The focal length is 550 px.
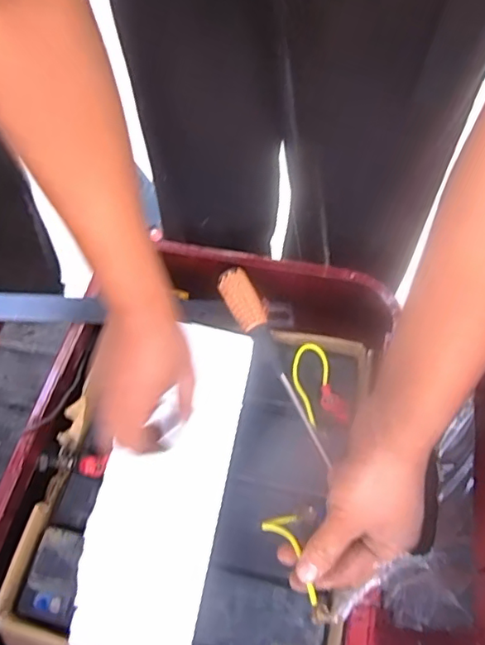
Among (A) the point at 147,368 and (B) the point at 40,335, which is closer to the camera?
(A) the point at 147,368

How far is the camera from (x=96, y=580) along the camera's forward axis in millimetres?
439

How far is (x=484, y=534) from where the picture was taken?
1.023 feet

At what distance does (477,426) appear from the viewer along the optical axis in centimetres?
35.8

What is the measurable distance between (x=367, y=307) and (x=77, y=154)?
34.2 cm

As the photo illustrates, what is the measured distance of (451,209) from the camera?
33.6 cm

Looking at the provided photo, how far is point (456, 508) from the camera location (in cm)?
34.6

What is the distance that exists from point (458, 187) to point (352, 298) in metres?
0.25

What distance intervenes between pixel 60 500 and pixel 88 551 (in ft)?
0.26

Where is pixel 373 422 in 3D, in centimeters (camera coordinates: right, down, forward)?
(8.6, 6.6, 36.0)

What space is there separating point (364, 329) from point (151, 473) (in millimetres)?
263

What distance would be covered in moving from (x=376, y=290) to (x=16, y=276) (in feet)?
2.05

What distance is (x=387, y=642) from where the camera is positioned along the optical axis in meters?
0.39

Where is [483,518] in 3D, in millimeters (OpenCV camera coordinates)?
(140, 114, 319)

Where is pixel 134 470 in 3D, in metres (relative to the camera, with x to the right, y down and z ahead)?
(-0.097, 0.133, 0.488)

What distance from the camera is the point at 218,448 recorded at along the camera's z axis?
1.663 feet

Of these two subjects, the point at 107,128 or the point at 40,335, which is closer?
the point at 107,128

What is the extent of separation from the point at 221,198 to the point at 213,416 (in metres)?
0.23

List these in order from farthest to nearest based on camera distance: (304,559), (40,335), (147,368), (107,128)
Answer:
(40,335)
(147,368)
(304,559)
(107,128)

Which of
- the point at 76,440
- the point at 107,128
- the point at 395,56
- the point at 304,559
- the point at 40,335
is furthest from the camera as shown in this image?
the point at 40,335

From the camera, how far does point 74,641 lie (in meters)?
0.42

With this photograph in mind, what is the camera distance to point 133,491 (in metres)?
0.48
